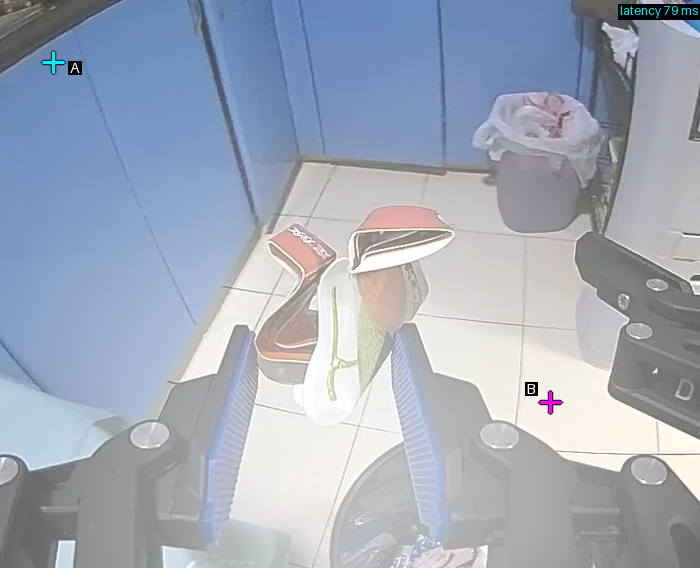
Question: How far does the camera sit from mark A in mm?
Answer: 586 millimetres.

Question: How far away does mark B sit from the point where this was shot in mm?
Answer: 937 millimetres.

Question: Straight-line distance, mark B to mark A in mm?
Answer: 1058 millimetres.

